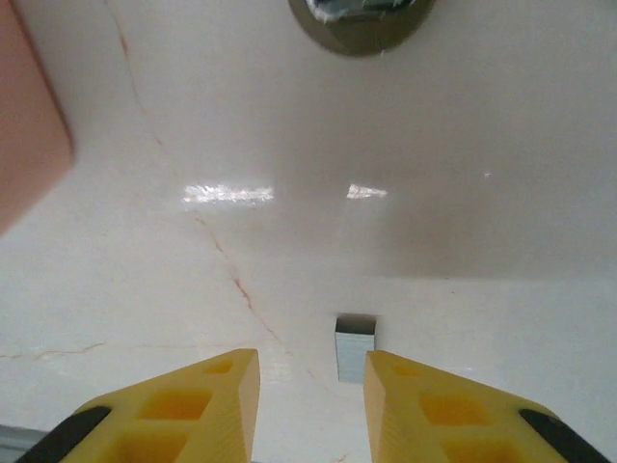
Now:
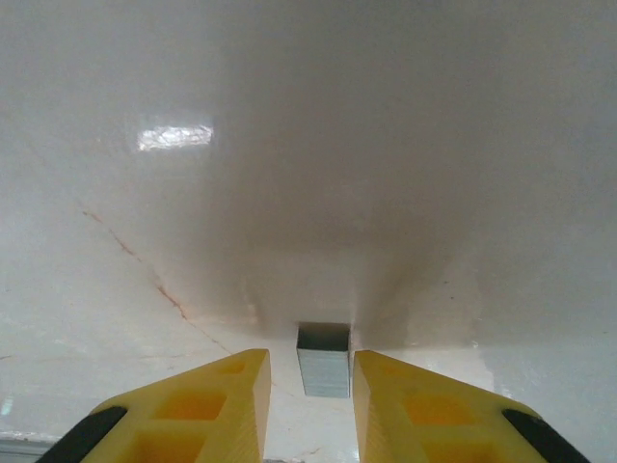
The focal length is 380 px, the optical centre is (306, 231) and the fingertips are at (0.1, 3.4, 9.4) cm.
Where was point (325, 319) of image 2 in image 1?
[360, 311]
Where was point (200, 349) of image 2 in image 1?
[255, 337]
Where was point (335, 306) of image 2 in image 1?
[367, 299]
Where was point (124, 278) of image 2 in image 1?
[211, 271]
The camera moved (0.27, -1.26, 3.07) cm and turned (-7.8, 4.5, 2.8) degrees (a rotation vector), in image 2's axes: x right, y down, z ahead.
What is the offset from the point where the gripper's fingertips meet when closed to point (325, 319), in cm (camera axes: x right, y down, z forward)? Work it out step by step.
In image 1: (360, 311)
Lens distortion: small
With the camera's turn undone = (360, 311) rotated by (7.8, -4.5, -2.8) degrees = (332, 256)
Disparity in y = 256 - 319 = -63 px
Pixels from centre = 256 - 231 = 25 px
Depth = (focal length · move down - pixels from centre · move ahead) / disparity = (380 · (-1.26) - 25 · 3.07) / (-63) = (-478.8 - 76.75) / (-63) = -555.55 / (-63) = 8.8 cm
Right of the camera = (x - centre x) · depth / focal length = (325 - 306) · 8.8 / 380 = 0.4 cm
Down from the camera = (y - centre y) · depth / focal length = (319 - 231) · 8.8 / 380 = 2.0 cm
From the fingertips = (right, down, depth) - fingertips = (0.4, 2.0, 8.8) - (0.1, 3.4, 9.4) = (0.3, -1.4, -0.6) cm
If I closed now, would that point be between the fingertips? maybe
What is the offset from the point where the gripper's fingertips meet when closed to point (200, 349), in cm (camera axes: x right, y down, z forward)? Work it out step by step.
In image 1: (255, 337)
Lens distortion: small
With the camera's turn undone = (255, 337) rotated by (7.8, -4.5, -2.8) degrees = (230, 287)
Disparity in y = 287 - 349 = -62 px
Pixels from centre = 287 - 231 = 56 px
Depth = (focal length · move down - pixels from centre · move ahead) / disparity = (380 · (-1.26) - 56 · 3.07) / (-62) = (-478.8 - 171.92) / (-62) = -650.72 / (-62) = 10.5 cm
Right of the camera = (x - centre x) · depth / focal length = (200 - 306) · 10.5 / 380 = -2.9 cm
Down from the camera = (y - centre y) · depth / focal length = (349 - 231) · 10.5 / 380 = 3.3 cm
From the fingertips = (right, down, depth) - fingertips = (-2.9, 3.3, 10.5) - (0.1, 3.4, 9.4) = (-3.0, -0.1, 1.1) cm
If I closed now, would that point be between the fingertips? maybe
